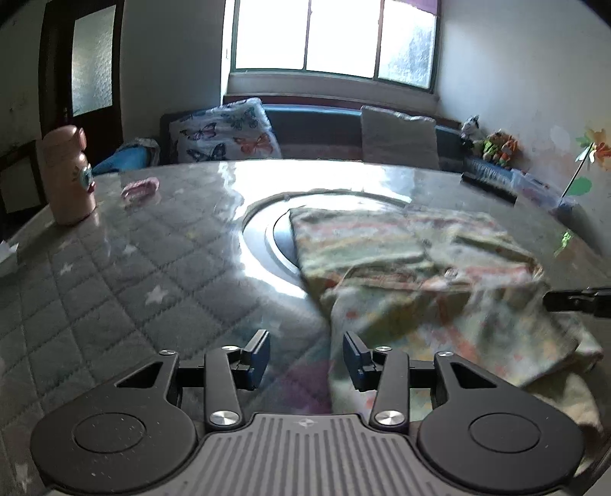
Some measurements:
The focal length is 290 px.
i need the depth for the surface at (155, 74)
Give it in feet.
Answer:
4.6
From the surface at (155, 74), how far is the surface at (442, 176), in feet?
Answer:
6.4
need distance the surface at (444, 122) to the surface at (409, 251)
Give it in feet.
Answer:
8.3
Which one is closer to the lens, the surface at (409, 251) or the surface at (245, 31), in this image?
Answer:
surface at (409, 251)
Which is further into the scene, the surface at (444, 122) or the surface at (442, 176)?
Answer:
surface at (444, 122)
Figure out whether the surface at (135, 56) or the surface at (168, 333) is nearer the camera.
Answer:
surface at (168, 333)
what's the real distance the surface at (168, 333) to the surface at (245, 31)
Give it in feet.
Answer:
9.3
